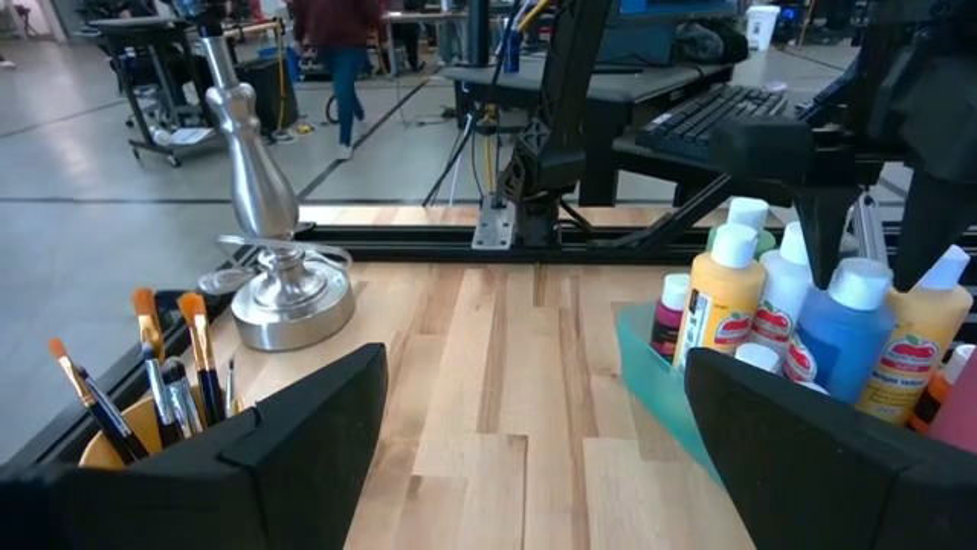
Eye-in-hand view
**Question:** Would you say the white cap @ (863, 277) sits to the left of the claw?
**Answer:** nope

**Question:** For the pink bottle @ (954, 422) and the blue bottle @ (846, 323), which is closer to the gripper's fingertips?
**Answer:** the blue bottle

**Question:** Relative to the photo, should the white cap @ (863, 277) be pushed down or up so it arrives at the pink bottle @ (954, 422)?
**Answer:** down

